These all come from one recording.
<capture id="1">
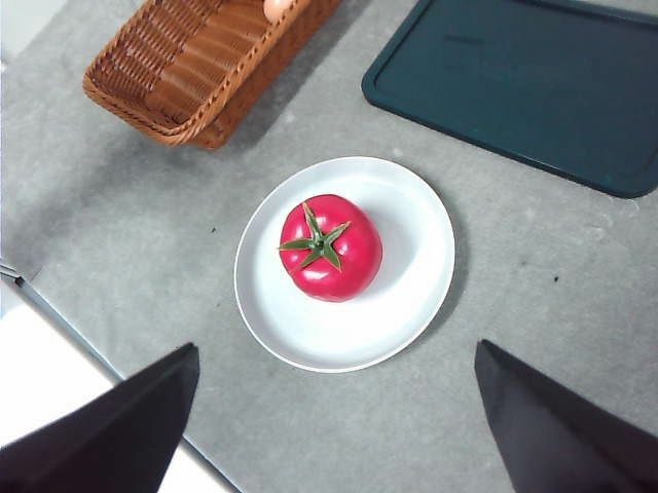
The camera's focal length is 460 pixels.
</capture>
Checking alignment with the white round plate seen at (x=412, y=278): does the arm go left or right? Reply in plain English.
The lateral correction needed for the white round plate seen at (x=412, y=278) is to the right.
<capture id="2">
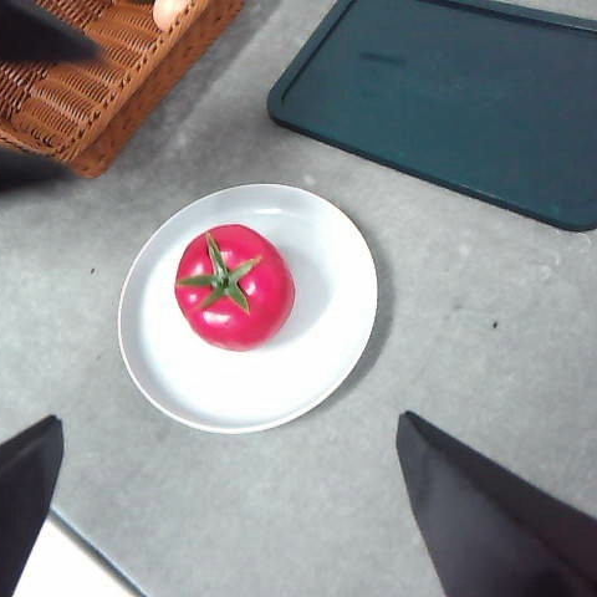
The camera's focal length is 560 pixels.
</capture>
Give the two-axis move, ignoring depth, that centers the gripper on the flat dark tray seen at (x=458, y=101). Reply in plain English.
The alignment correction needed for the flat dark tray seen at (x=458, y=101) in the end effector's frame is 168 mm right and 56 mm up.
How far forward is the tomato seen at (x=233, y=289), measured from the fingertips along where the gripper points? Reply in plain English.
The forward distance from the fingertips along the tool axis to the tomato seen at (x=233, y=289) is 212 mm.
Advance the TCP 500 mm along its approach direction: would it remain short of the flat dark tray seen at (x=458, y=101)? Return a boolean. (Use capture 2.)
False
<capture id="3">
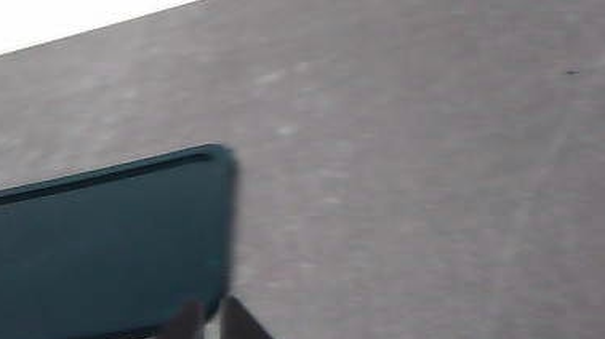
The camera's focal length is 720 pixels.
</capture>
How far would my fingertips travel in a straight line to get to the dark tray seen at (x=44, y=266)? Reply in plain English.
The distance from the fingertips to the dark tray seen at (x=44, y=266) is 366 mm.
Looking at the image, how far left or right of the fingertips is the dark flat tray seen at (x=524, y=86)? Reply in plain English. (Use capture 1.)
The off-center distance of the dark flat tray seen at (x=524, y=86) from the gripper centerline is 160 mm right.
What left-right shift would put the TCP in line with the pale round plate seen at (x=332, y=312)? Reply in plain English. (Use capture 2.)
The lateral offset of the pale round plate seen at (x=332, y=312) from the gripper fingertips is 69 mm right.
